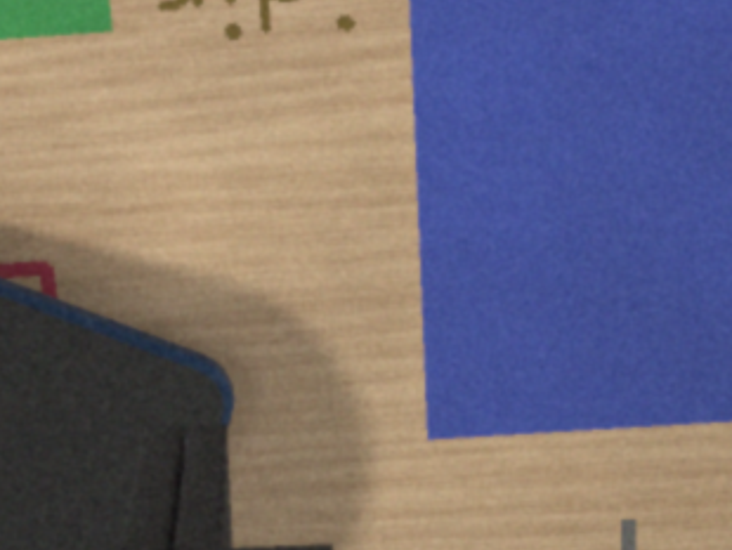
* **the point at column 369, row 423 depth estimate:** 22.2 centimeters
* **the point at column 438, row 308 observed depth:** 21.7 centimeters
* **camera depth of the point at column 1, row 466:** 20.8 centimeters
